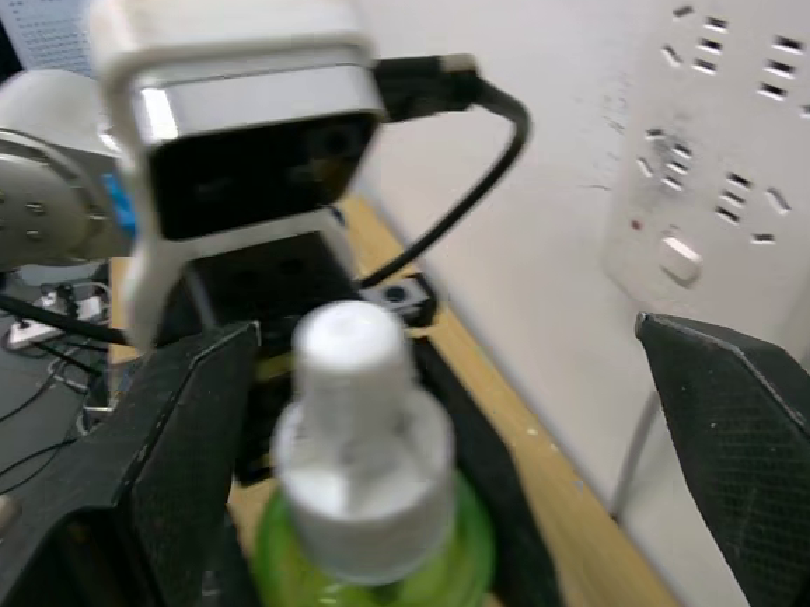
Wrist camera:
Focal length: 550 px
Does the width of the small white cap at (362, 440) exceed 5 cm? No
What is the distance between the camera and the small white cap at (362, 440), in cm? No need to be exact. 8 cm
